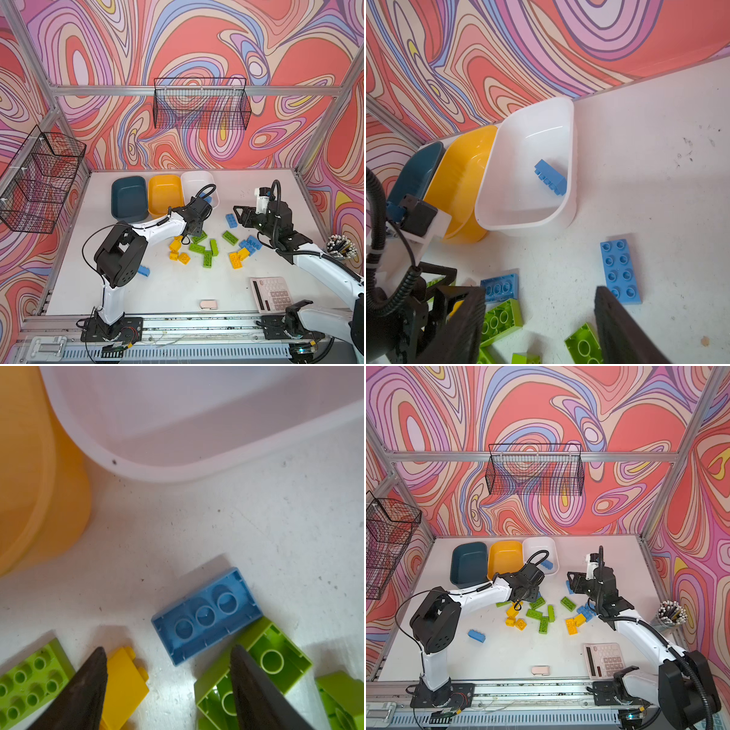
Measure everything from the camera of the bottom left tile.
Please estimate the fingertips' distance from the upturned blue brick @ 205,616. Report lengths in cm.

5.0 centimeters

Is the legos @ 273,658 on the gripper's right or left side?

Right

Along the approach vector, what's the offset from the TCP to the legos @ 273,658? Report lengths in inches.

0.6 inches

